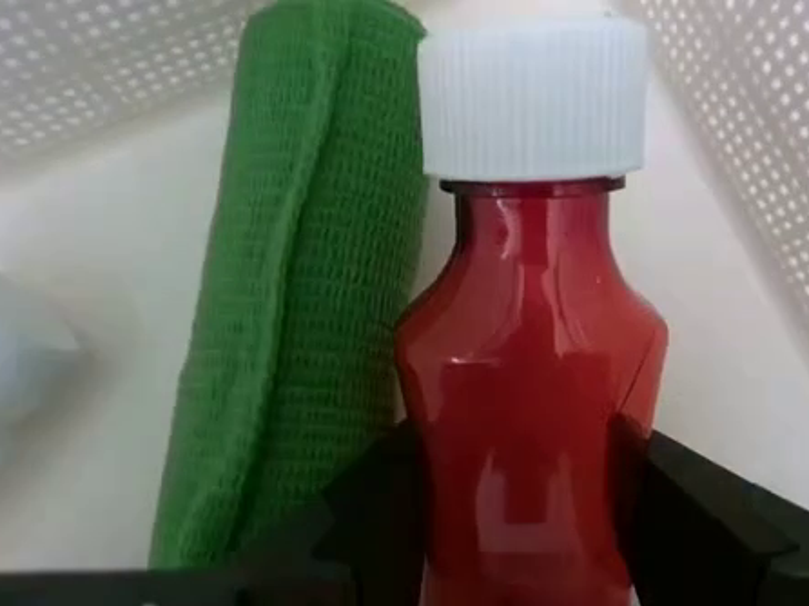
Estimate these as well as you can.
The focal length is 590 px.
- In the camera image, is it false that the white ribbed cap at pixel 532,102 isn't on the green knitted block at pixel 298,293's right?
A) no B) yes
- B
- Suppose I rotate this shot 90° clockwise to make it portrait. Will the green knitted block at pixel 298,293 sit higher or lower in the frame than the white ribbed cap at pixel 532,102?
A) higher B) lower
- A
